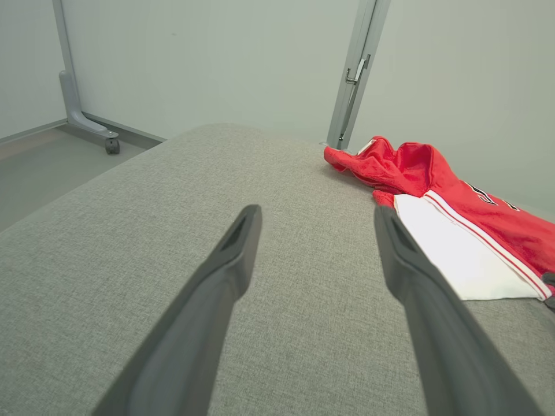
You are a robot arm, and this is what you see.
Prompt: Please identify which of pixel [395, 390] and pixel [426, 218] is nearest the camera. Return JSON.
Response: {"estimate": "pixel [395, 390]"}

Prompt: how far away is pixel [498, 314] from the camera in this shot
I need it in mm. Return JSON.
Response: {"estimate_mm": 222}

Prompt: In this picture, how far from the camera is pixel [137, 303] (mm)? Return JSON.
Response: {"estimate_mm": 221}

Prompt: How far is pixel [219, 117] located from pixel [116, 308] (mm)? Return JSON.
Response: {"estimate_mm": 741}

